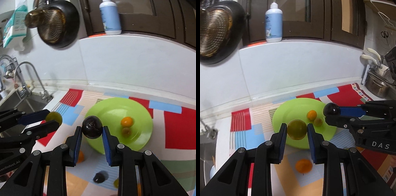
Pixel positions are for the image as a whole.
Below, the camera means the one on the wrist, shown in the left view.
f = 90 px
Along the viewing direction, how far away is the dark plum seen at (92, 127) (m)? about 0.109 meters
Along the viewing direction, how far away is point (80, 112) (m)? about 0.345 meters
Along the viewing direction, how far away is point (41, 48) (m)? about 0.370 meters
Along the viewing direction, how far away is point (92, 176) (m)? about 0.167 meters
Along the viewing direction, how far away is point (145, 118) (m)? about 0.266 meters
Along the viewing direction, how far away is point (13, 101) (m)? about 0.669 meters
